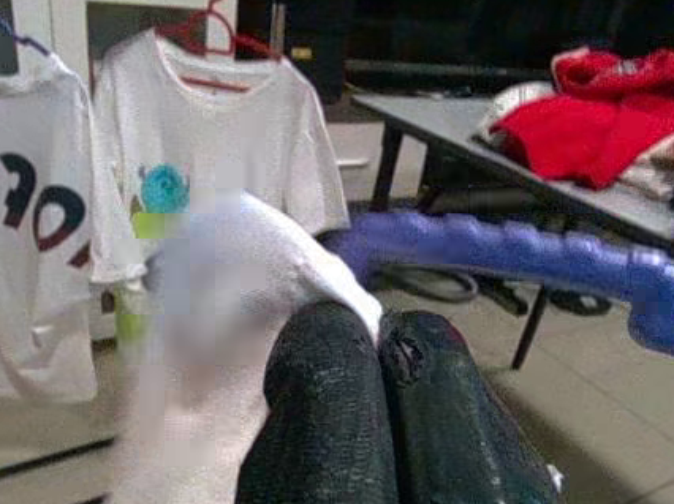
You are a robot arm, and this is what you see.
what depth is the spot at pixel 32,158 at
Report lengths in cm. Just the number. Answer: 75.3
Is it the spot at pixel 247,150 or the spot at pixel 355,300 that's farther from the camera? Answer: spot at pixel 247,150
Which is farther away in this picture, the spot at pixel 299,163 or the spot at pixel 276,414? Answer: spot at pixel 299,163
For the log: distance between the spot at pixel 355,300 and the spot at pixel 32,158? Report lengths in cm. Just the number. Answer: 76.2
